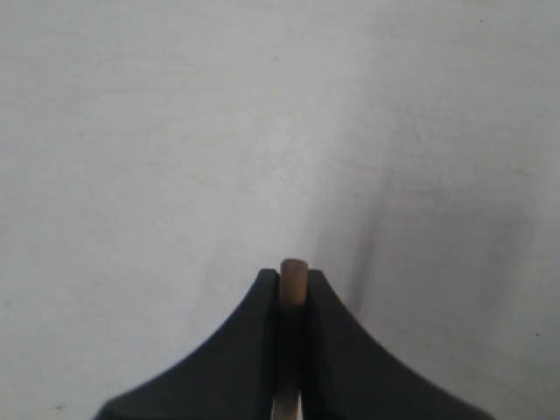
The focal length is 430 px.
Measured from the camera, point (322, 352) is 7.7 cm away.
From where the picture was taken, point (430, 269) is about 18.4 cm away.
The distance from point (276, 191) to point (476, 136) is 8.9 cm.
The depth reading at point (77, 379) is 20.2 cm.
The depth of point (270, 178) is 19.6 cm.
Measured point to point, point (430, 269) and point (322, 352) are 12.1 cm apart.
